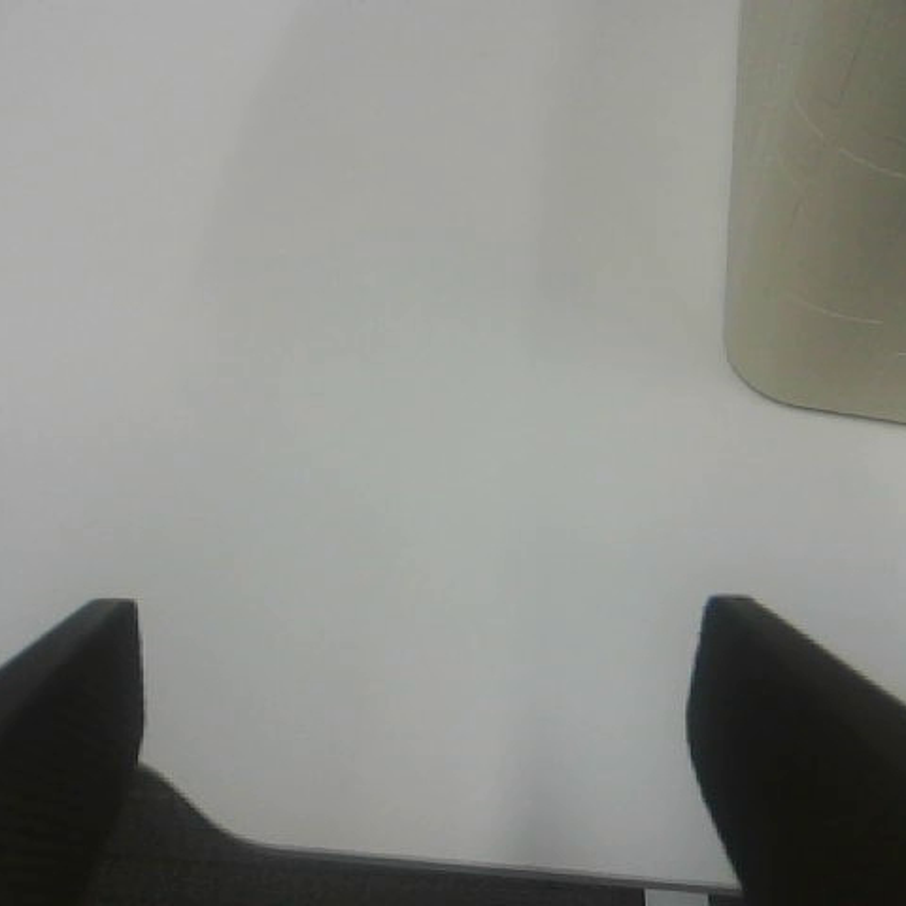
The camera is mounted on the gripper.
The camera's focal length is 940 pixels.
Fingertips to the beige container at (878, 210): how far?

roughly 9.5 inches

